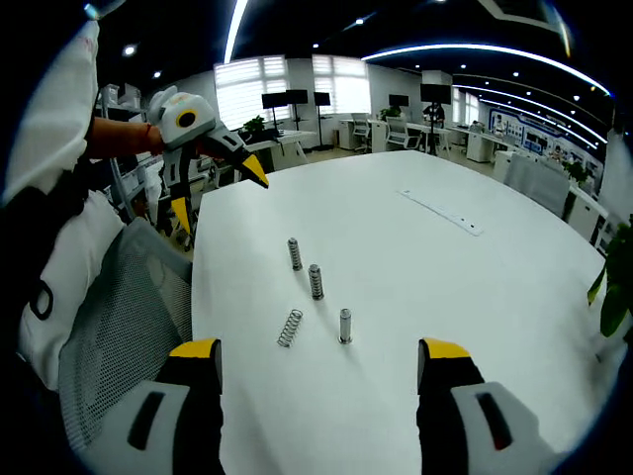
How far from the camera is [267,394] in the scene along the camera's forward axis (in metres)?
0.186

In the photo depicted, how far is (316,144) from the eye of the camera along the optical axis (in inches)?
181.24

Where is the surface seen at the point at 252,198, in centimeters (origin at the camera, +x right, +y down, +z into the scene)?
(-22.0, -15.2, 64.3)

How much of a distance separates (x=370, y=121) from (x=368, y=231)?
13.463 feet

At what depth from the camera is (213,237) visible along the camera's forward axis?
0.469m

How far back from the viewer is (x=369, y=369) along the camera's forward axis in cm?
20.4

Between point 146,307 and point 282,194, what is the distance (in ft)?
1.664

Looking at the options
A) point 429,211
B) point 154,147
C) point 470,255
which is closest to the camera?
point 154,147

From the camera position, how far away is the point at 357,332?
0.248 meters

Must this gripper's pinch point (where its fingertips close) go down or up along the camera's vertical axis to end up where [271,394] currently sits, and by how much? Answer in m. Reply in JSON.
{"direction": "down", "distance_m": 0.105}

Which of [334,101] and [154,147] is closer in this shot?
[154,147]

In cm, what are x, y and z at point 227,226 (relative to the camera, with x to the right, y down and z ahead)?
(-24.2, -5.0, 50.9)

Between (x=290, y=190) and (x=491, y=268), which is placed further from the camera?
(x=290, y=190)

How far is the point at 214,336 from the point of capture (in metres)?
0.250

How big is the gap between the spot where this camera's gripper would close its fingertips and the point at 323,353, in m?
0.123

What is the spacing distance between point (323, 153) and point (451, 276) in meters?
4.539

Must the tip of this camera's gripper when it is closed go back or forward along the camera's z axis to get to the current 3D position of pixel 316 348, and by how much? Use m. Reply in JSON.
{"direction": "forward", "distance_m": 0.108}

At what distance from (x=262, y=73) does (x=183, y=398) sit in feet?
16.680

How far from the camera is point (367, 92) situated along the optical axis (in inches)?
168.82

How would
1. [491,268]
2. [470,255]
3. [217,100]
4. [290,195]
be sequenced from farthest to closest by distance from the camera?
[217,100]
[290,195]
[470,255]
[491,268]

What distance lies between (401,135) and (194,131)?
12.231ft

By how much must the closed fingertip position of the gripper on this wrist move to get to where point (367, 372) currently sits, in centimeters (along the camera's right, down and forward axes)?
(4.9, 8.2, 7.5)

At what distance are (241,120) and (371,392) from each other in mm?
4818

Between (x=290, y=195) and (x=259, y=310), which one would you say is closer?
(x=259, y=310)

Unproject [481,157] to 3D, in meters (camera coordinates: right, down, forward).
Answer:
(4.073, -2.214, 3.767)

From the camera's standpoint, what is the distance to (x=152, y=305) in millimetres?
253

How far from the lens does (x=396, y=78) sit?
4.226 metres
